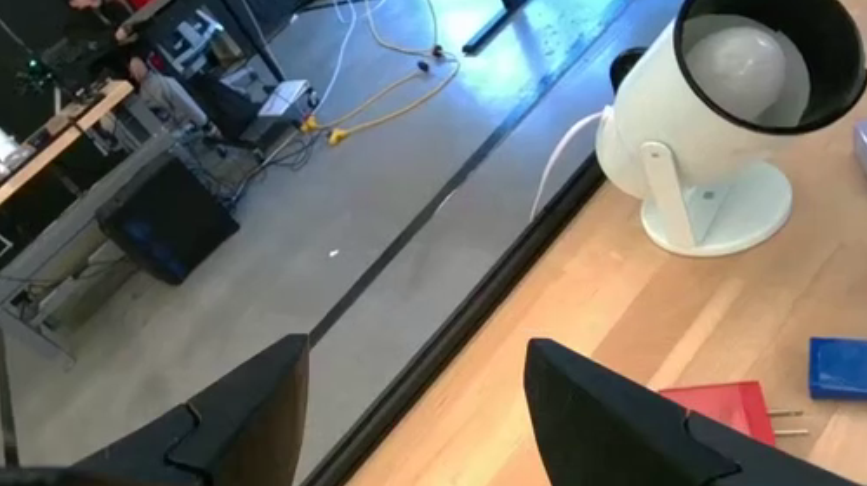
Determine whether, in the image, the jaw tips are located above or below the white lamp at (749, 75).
below

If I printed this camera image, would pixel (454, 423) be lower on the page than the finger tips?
yes

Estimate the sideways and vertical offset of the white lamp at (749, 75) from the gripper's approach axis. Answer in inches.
right by 8.9 in, then up by 1.8 in

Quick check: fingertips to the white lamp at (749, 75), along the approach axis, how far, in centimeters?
26.3 cm

